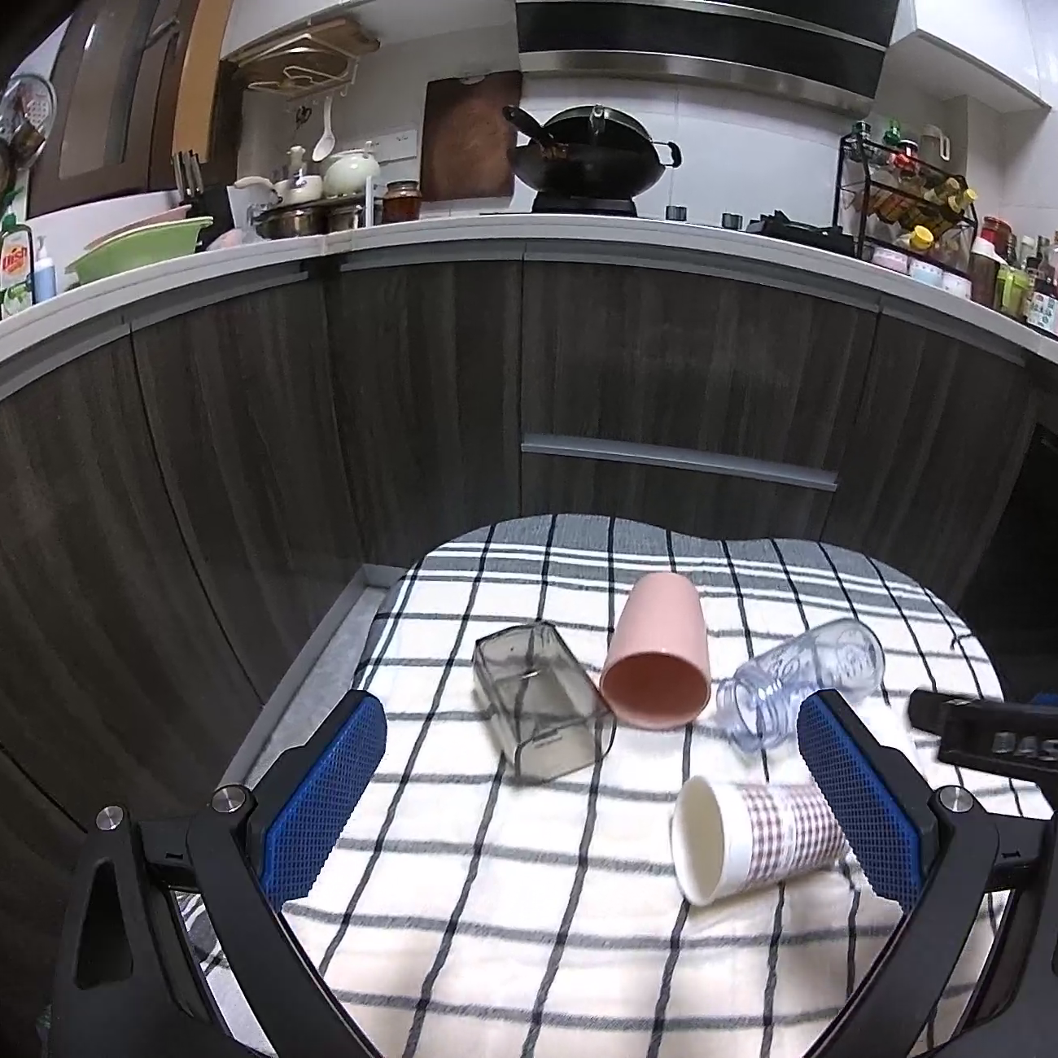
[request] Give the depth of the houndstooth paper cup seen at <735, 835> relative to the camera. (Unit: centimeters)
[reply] 20.6 cm
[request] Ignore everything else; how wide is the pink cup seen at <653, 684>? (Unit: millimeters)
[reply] 66 mm
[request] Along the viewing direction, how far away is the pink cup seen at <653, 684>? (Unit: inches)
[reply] 13.1 in
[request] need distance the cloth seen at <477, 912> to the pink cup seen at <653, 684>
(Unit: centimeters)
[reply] 19.0 cm
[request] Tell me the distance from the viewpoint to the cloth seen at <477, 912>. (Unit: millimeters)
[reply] 216 mm
